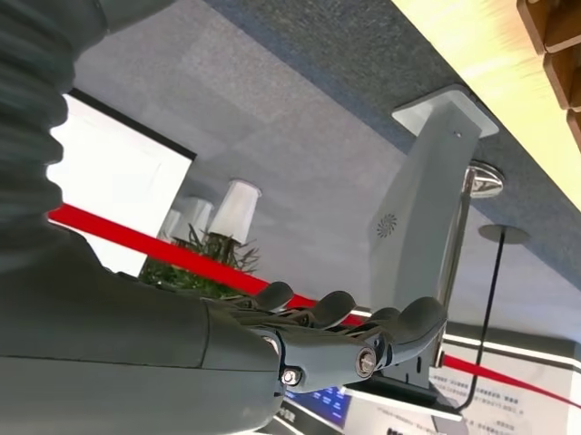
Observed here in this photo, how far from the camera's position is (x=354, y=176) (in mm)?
2123

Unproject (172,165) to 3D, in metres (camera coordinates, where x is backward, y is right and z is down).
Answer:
(-2.574, -0.751, -0.334)

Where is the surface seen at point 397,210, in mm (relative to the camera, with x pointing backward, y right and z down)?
(-1260, 351, -22)

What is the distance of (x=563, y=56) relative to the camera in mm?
151

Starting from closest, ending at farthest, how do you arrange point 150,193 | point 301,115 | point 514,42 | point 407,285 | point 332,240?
point 514,42
point 407,285
point 301,115
point 150,193
point 332,240

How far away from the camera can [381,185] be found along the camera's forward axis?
6.912ft

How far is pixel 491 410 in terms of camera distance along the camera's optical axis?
4016 millimetres

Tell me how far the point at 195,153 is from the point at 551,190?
2043 mm

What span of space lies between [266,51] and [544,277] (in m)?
2.401

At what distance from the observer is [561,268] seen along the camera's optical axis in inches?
91.88

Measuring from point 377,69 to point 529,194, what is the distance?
982 millimetres

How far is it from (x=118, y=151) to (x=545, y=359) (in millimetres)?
4438

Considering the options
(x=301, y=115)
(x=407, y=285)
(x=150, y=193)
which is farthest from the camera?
(x=150, y=193)

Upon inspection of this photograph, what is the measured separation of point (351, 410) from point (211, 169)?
13.663ft

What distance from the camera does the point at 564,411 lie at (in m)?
3.552

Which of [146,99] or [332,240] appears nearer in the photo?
[146,99]

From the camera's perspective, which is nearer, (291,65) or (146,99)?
(291,65)

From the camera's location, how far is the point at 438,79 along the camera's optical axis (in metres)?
1.263

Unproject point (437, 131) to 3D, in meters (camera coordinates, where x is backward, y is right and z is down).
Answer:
(-1.277, 0.493, -0.288)

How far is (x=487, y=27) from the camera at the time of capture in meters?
0.244

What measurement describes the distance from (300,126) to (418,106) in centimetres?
63.2

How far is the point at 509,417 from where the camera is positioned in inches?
152.32
